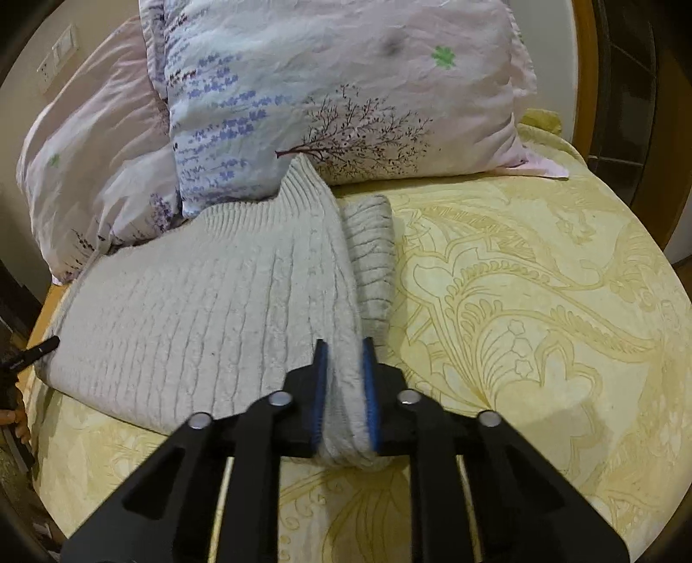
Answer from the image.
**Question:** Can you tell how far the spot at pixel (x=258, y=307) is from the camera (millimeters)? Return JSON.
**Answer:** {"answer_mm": 151}

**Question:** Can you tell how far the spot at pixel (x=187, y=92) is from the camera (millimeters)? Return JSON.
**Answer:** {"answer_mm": 184}

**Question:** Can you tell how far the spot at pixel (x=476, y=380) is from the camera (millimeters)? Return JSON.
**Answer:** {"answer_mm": 122}

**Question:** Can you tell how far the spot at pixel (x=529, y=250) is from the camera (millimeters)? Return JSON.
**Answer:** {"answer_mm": 169}

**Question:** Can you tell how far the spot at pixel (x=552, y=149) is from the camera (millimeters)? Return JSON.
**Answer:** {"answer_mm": 275}

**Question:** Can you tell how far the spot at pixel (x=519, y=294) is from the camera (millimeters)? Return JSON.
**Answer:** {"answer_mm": 148}

